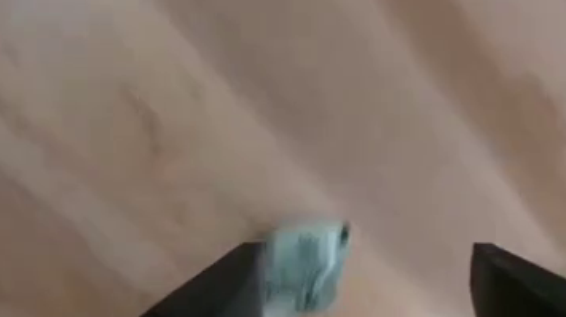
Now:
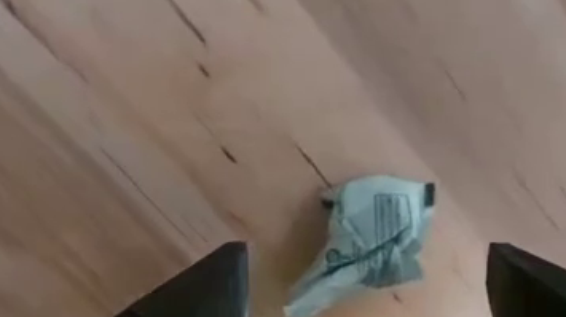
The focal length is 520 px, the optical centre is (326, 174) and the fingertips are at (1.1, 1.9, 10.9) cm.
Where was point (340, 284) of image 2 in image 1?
[274, 312]
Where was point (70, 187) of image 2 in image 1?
[47, 244]
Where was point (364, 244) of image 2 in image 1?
[291, 277]
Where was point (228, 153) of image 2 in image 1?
[178, 209]
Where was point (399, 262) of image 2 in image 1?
[320, 292]
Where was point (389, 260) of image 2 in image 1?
[312, 291]
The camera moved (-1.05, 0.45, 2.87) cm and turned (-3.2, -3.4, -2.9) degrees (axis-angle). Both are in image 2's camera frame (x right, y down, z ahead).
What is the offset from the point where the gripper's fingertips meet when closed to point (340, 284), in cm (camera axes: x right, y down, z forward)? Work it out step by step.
In image 1: (274, 312)
Lens distortion: small
Without the rotation = (274, 312) rotated by (3.2, 3.4, 2.9) degrees = (299, 279)
Parallax in x = 299 - 340 = -41 px
Pixels from centre = 299 - 326 = -27 px
Depth = (focal length * move right - pixels from centre * move ahead) / parallax = (520 * (-1.05) - (-27) * 2.87) / (-41) = (-546 - (-77.49)) / (-41) = -468.51 / (-41) = 11.4 cm
Right of the camera = (x - centre x) * depth / focal length = (340 - 326) * 11.4 / 520 = 0.3 cm
Down from the camera = (y - centre y) * depth / focal length = (284 - 174) * 11.4 / 520 = 2.4 cm
From the fingertips = (right, down, depth) - fingertips = (0.3, 2.4, 11.4) - (1.1, 1.9, 10.9) = (-0.8, 0.5, 0.5) cm
Is that point where the fingertips would close? yes
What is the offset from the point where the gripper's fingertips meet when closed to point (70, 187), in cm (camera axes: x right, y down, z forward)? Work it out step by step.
In image 1: (47, 244)
Lens distortion: small, but the parallax is too slight for a reliable depth
Depth by eye: about 11.4 cm
Right of the camera = (x - centre x) * depth / focal length = (70 - 326) * 11.4 / 520 = -5.6 cm
Down from the camera = (y - centre y) * depth / focal length = (187 - 174) * 11.4 / 520 = 0.3 cm
From the fingertips = (right, down, depth) - fingertips = (-5.6, 0.3, 11.4) - (1.1, 1.9, 10.9) = (-6.7, -1.6, 0.5) cm
Is that point where the fingertips would close? no
